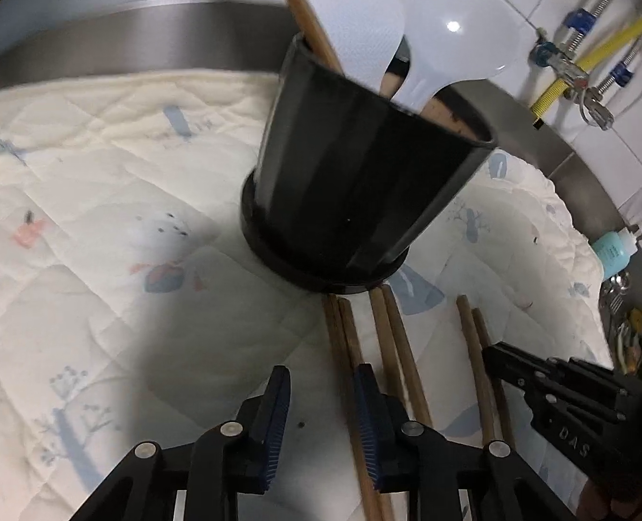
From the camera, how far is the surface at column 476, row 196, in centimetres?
It's about 28.8 cm away.
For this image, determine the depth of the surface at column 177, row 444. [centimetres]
Around 9.8 cm.
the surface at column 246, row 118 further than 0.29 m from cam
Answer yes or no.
No.
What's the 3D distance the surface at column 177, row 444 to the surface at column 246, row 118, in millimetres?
They're about 232 mm apart.
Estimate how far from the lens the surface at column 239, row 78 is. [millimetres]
Close to 194 mm.
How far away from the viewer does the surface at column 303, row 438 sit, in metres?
Around 0.117 m.
